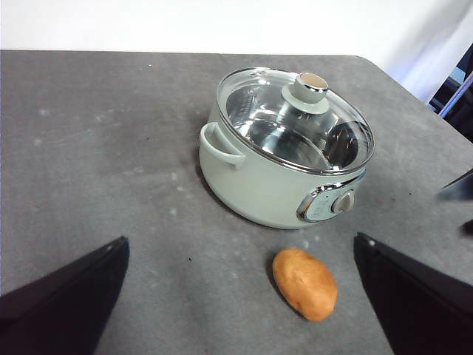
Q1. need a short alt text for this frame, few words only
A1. Lidded pot and orange-brown object on dark table

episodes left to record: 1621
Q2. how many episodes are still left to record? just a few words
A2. 1621 episodes

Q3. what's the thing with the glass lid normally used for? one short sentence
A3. It's normally used for cooking food.

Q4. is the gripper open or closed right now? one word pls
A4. Open

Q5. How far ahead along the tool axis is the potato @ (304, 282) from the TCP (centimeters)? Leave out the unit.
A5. 21.3

